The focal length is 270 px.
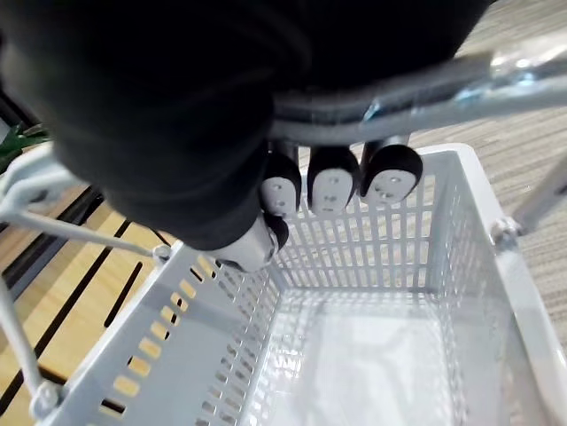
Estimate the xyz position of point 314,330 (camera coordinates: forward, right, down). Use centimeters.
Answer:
(35.8, 5.1, 14.3)

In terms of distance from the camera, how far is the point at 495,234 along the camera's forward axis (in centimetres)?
13.3

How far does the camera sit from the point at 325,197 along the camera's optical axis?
0.312 ft

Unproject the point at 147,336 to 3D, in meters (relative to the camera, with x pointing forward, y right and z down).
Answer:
(0.214, -0.103, 0.091)

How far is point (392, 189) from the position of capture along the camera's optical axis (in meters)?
0.10

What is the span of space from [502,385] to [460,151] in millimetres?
164

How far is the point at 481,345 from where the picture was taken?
0.16 meters

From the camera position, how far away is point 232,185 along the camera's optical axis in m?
0.07

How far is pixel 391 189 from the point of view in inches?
3.76

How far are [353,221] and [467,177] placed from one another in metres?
0.13

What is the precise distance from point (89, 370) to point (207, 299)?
0.12 metres

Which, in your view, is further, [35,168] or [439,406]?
[439,406]

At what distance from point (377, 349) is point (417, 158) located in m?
0.30

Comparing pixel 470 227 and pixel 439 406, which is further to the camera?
pixel 439 406

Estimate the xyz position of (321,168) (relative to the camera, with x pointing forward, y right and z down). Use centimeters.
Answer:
(8.3, 1.4, -1.7)

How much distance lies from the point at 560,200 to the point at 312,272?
1.016ft

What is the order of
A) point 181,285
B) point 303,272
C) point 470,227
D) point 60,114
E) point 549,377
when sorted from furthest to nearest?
1. point 303,272
2. point 181,285
3. point 470,227
4. point 549,377
5. point 60,114

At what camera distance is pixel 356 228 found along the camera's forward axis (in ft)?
1.02

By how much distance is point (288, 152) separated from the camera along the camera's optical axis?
9.0 cm

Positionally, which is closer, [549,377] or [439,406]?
[549,377]

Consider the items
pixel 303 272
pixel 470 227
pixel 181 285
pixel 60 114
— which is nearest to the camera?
pixel 60 114

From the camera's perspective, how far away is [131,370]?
0.647ft

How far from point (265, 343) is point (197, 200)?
34.9 centimetres
